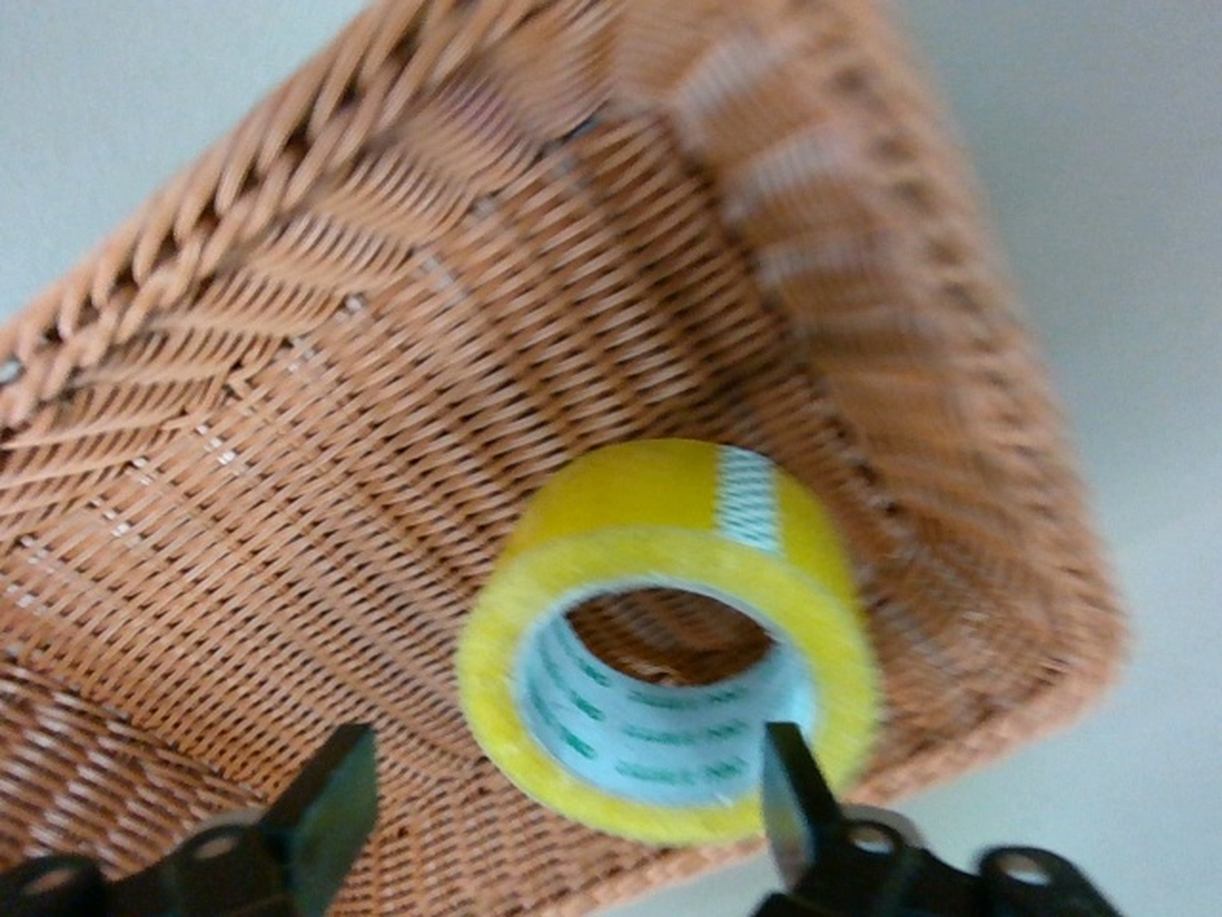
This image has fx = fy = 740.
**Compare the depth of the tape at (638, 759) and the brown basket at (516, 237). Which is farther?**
The tape.

